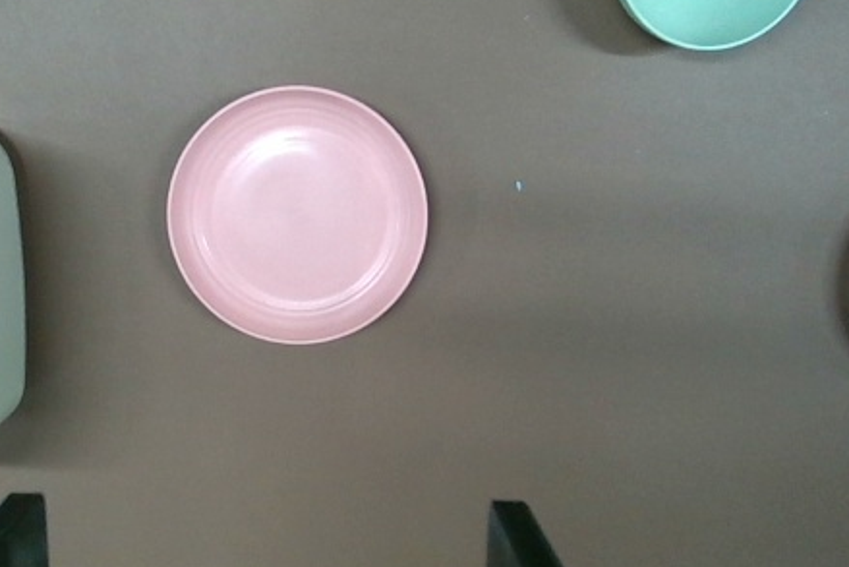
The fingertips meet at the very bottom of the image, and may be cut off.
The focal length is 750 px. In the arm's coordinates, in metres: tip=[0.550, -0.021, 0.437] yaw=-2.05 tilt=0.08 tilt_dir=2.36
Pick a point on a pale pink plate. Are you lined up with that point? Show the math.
Pale pink plate: at (298, 213)
Spot straight below the gripper: (316, 244)
Offset right in the image ≈ -0.014 m
Offset up in the image ≈ 0.024 m
Image right, in the arm's axes = (cos(yaw), sin(yaw)) = (cos(-2.05), sin(-2.05)) = (-0.461, -0.887)
Image up, in the arm's axes = (-sin(yaw), cos(yaw)) = (0.887, -0.461)
Move = offset right * image right + offset up * image up = -0.014 * (-0.461, -0.887) + 0.024 * (0.887, -0.461) = (0.028, 0.001) m
New position = tip + move = (0.550, -0.021) + (0.028, 0.001) = (0.578, -0.020) m
Length of the move = sqrt(0.028^2 + 0.001^2) = 0.028 m
Lined up (within 0.02 m)? 0.028 >= 0.02, so no
